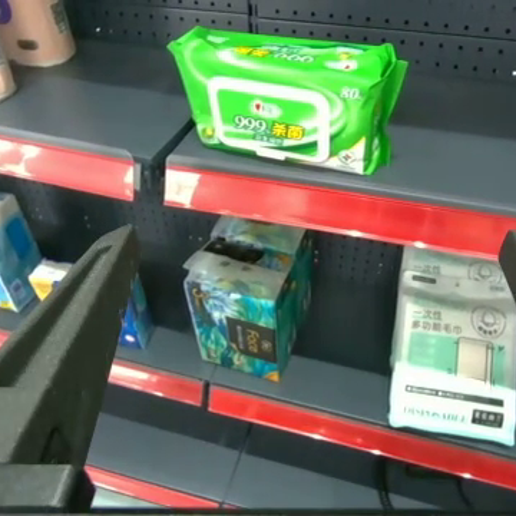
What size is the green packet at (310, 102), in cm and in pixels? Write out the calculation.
Real span ≈ 18.2 cm
Edge pixels: (187, 92), (391, 110)
Span in pixels = √((391 - 187)² + (110 - 92)²) = 205 px
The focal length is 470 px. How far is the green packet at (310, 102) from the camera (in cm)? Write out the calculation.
Depth = focal length × real span / span in pixels = 470 × 18.2 / 205 = 41.7 cm
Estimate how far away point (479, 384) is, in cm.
65.7
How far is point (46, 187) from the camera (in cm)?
78.5
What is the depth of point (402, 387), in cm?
65.9
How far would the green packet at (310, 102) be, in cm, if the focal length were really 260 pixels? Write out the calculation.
Depth = focal length × real span / span in pixels = 260 × 18.2 / 205 = 23.1 cm
